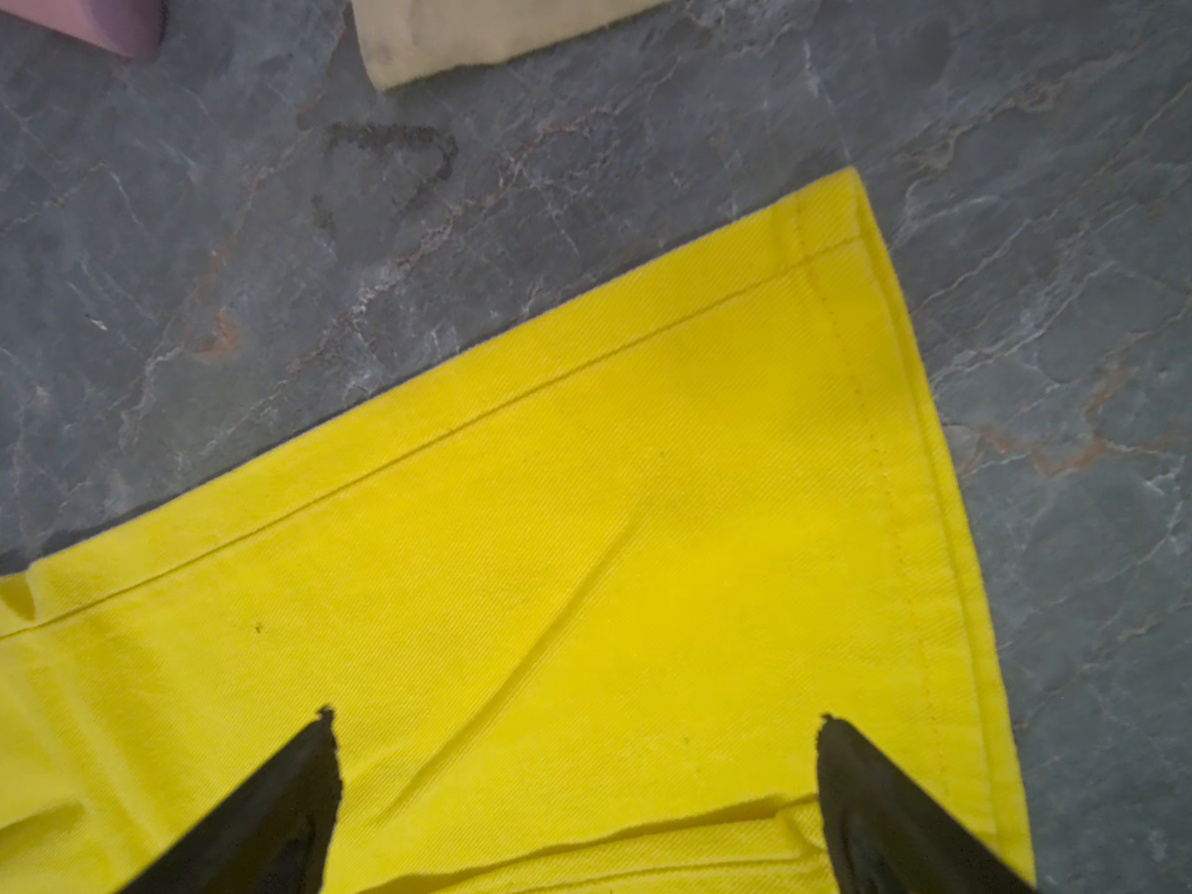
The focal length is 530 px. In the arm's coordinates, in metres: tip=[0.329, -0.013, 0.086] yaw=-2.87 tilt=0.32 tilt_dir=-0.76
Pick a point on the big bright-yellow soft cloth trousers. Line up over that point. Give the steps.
Big bright-yellow soft cloth trousers: at (622, 548)
Where the gripper would land: (611, 583)
Error right in the image ≈ 0.003 m
Error up in the image ≈ 0.011 m
Image right, in the arm's axes = (cos(yaw), sin(yaw)) = (cos(-2.87), sin(-2.87)) = (-0.963, -0.268)
Image up, in the arm's axes = (-sin(yaw), cos(yaw)) = (0.268, -0.963)
Move = error right × image right + error up × image up = 0.003 × (-0.963, -0.268) + 0.011 × (0.268, -0.963) = (0.000, -0.011) m
New position = tip + move = (0.329, -0.013) + (0.000, -0.011) = (0.329, -0.024) m
Distance to move = √(0.000² + (-0.011)²) = 0.011 m
Lined up before the move (within 0.02 m)? 0.011 < 0.02, so yes
